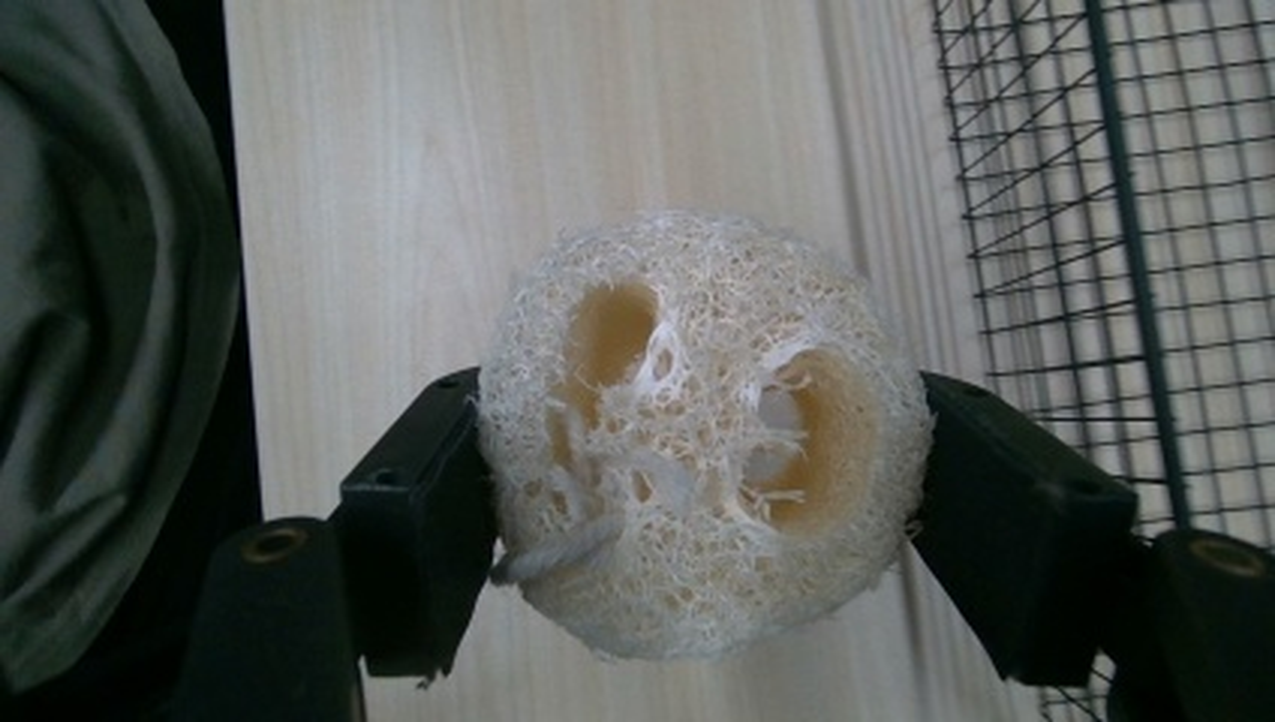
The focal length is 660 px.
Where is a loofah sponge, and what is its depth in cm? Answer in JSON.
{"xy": [705, 422], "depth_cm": 7.1}
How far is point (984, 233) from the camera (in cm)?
21.7
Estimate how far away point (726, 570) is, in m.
0.068
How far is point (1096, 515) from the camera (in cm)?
6.2
